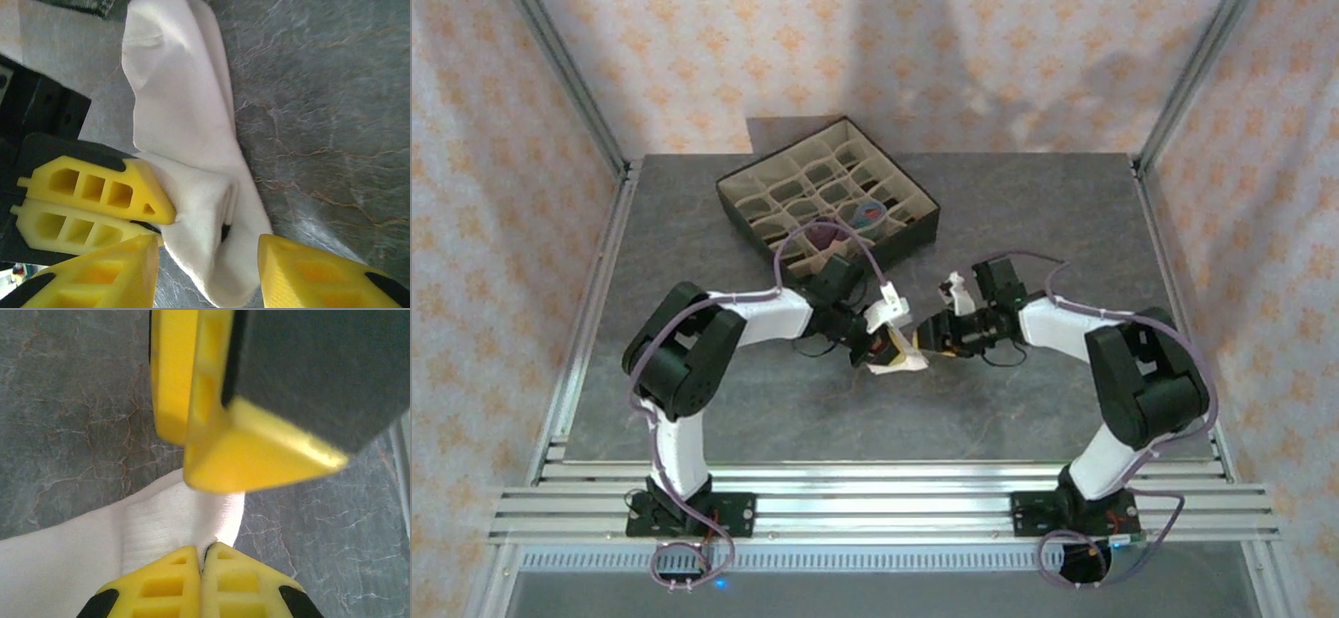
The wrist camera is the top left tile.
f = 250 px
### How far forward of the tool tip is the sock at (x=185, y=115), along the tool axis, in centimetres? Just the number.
6.6

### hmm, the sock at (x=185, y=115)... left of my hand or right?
left

